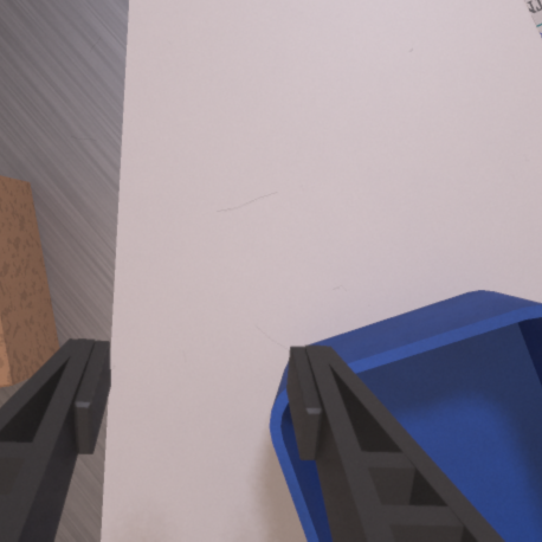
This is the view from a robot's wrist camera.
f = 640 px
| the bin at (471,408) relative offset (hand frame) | Right by 93 mm, down by 75 mm and forward by 97 mm. |
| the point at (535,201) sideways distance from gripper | Right by 114 mm. |
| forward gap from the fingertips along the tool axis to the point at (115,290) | 135 mm. |
